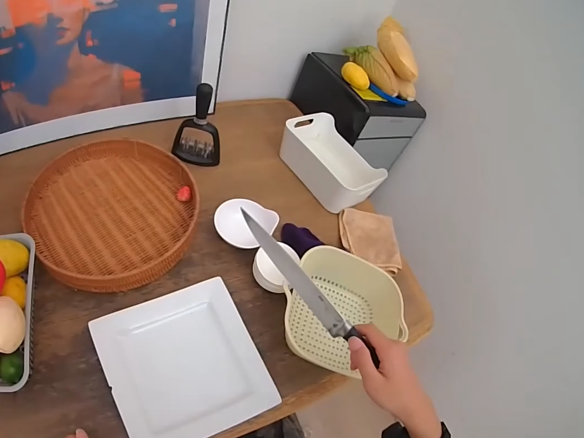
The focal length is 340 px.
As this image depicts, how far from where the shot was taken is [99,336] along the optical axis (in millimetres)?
432

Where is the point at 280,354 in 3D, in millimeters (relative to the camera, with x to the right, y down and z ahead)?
(-13, 227, 545)

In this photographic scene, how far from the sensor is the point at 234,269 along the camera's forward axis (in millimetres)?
608

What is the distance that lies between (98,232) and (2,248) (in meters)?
0.193

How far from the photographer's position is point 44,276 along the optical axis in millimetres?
474

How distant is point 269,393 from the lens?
0.476 meters

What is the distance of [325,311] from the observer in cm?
40.3

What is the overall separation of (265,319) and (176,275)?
6.91 inches

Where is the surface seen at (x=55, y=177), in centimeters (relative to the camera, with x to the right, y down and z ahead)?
(-48.6, -10.4, 58.6)

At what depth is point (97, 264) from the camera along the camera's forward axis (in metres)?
0.516

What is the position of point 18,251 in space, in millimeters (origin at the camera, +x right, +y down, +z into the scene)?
(-411, 38, 391)

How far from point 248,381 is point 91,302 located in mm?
295

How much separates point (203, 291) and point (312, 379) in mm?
244

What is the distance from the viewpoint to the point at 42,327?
0.418m

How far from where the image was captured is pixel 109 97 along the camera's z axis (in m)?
0.660

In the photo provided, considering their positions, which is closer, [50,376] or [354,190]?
[50,376]

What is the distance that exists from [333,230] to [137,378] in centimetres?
50.1

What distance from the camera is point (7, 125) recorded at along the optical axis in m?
0.540

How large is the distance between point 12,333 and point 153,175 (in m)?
0.443
